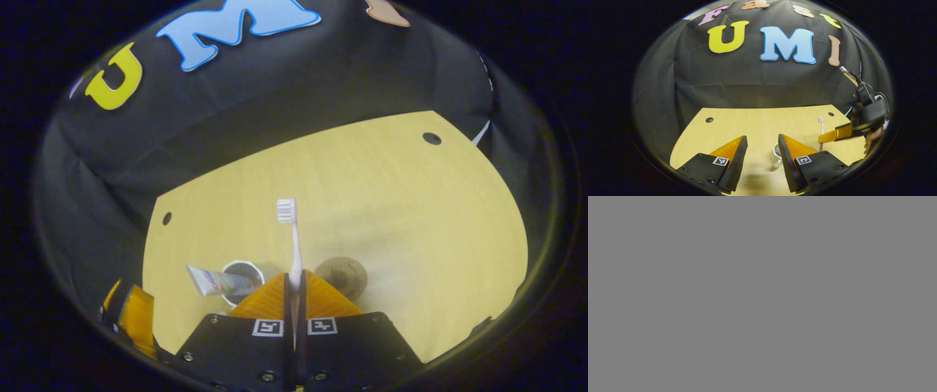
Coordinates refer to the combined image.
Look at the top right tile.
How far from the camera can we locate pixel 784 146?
98 mm

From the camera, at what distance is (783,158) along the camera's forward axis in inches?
3.21

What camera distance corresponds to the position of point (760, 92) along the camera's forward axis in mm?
654

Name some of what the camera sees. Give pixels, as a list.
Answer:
- cup (776, 151)
- toothbrush (820, 119)

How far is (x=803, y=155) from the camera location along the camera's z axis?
0.07m

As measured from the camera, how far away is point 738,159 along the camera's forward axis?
7.2 centimetres

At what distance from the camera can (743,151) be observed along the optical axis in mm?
95

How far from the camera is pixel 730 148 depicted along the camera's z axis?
9.1cm

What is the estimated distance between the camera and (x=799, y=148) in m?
0.09
